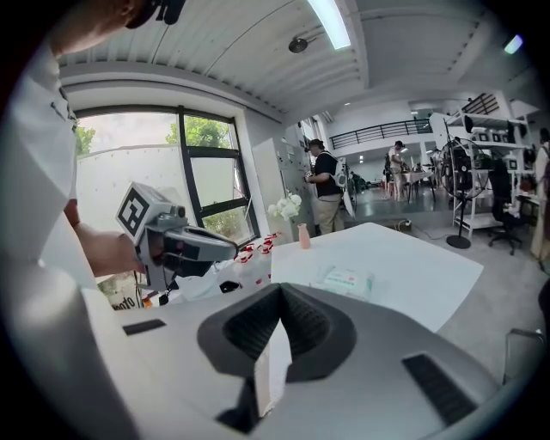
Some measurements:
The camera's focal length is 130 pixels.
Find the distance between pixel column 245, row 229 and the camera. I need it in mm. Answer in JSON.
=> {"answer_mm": 2254}
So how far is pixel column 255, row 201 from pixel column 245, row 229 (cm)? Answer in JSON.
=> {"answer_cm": 52.3}
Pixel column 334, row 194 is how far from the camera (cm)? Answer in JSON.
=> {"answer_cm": 171.5}
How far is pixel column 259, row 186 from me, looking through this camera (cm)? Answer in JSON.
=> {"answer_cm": 201.8}
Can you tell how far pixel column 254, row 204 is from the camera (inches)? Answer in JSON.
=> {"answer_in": 87.1}
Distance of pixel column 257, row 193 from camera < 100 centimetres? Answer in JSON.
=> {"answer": false}
